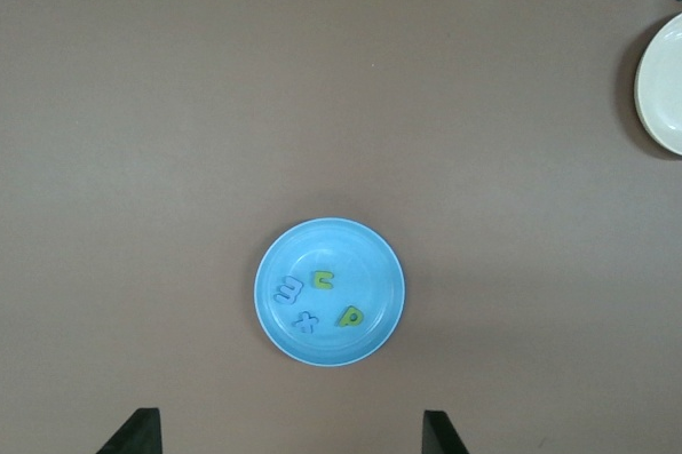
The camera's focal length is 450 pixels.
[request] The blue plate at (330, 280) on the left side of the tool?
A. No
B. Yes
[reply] A. No
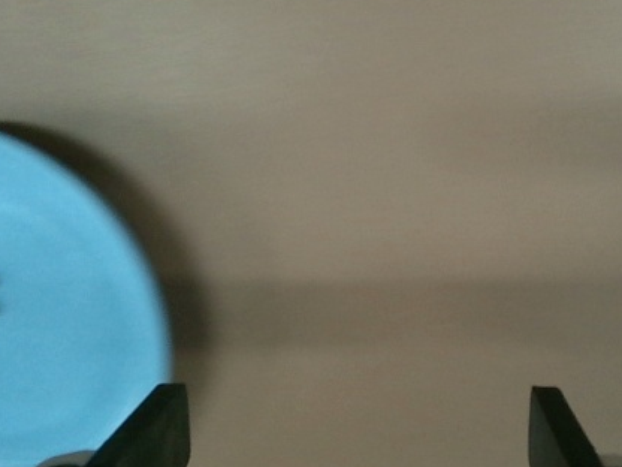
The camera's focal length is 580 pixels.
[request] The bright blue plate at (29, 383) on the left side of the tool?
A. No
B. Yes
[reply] B. Yes
